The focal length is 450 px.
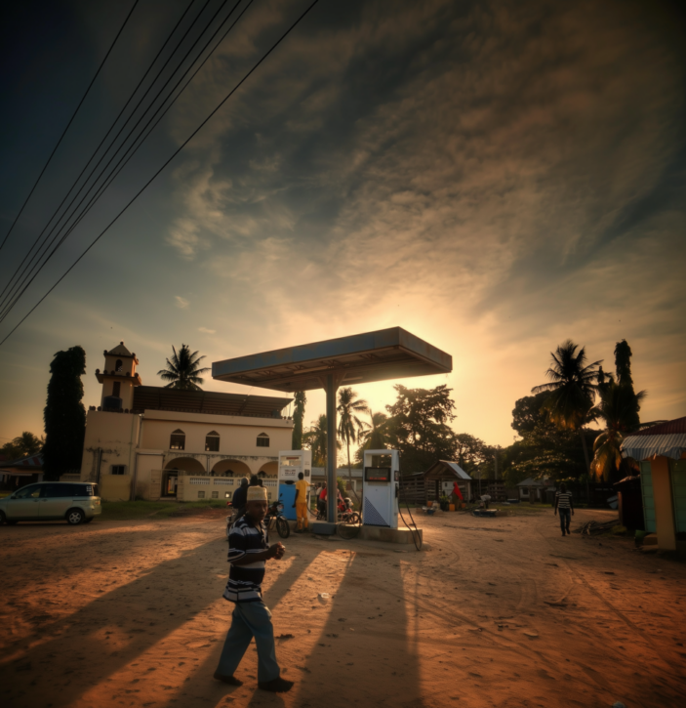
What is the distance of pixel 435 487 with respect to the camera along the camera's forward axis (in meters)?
36.0

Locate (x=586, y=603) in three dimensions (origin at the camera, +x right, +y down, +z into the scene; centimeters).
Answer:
(411, 419, 757)

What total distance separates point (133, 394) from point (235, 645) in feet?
116

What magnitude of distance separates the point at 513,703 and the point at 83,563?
30.2 feet

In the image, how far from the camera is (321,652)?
5.20 metres

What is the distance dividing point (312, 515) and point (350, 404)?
903 inches

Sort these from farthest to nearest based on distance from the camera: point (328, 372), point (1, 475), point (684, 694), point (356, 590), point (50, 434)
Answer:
point (1, 475) → point (50, 434) → point (328, 372) → point (356, 590) → point (684, 694)

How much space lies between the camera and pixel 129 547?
12062 mm

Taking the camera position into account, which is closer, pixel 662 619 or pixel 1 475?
pixel 662 619

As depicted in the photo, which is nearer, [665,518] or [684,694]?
[684,694]

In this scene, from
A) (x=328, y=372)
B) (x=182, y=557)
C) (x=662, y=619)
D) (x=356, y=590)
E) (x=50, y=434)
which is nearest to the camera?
(x=662, y=619)

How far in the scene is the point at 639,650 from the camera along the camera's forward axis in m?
5.42

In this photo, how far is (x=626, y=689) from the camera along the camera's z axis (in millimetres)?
4414

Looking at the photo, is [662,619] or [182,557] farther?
[182,557]

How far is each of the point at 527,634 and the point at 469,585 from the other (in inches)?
118

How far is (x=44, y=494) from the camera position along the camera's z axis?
58.5 ft

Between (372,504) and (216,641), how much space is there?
992 centimetres

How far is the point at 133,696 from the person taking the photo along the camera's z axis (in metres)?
4.00

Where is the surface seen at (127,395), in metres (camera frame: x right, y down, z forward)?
(-16.53, 3.14, 34.44)

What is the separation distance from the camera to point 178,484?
101 feet

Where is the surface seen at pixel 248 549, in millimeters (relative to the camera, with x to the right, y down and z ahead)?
(-907, 1870, 4305)

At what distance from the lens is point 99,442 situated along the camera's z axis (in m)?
30.5

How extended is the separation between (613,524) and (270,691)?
740 inches
